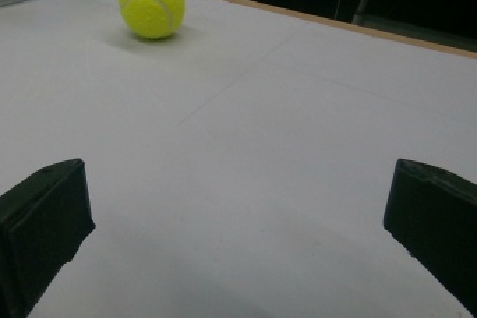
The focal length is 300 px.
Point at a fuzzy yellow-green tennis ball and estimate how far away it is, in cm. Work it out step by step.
Pixel: (154, 10)
Opposite edges: (122, 16), (183, 16)
Apparent size = 183 - 122 = 61 px
Physical size: about 6.0 cm
Depth = focal length * physical size / apparent size = 300 * 6.0 / 61 = 29.5 cm
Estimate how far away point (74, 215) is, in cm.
7.9
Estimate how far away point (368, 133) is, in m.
0.220
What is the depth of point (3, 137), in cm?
19.3
